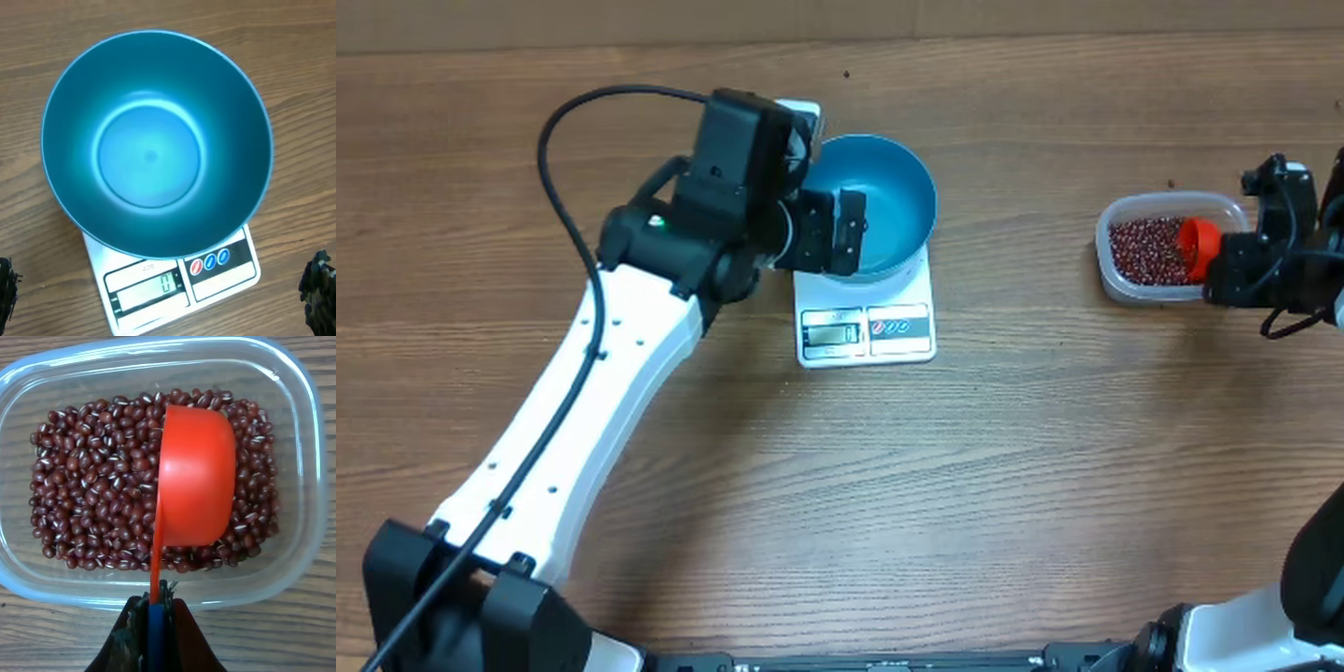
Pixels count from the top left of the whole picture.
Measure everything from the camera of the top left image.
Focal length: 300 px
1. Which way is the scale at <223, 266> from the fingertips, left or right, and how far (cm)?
5.8 centimeters right.
